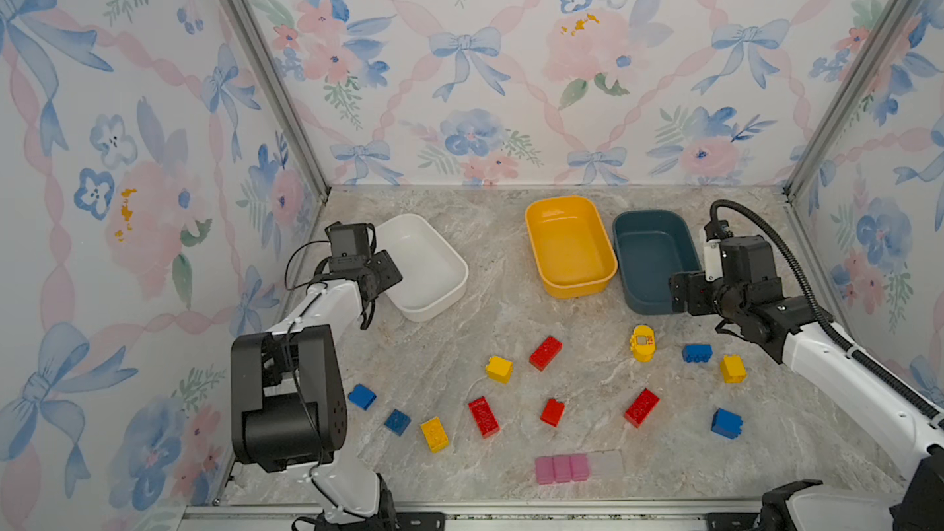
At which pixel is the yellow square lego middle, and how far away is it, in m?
(498, 368), 0.909 m
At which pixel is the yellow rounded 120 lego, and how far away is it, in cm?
(643, 336), 94.6 cm
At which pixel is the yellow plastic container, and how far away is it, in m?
(573, 253), 1.092 m
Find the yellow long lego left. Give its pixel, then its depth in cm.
(433, 427), 84.8 cm
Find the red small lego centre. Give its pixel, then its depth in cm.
(553, 409), 88.1 cm
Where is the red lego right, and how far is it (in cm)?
(646, 399), 88.0 cm
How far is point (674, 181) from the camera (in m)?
1.263
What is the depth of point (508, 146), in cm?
117.5
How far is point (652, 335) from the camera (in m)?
0.948
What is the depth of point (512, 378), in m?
0.924
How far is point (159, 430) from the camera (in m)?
0.724
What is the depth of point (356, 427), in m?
0.866
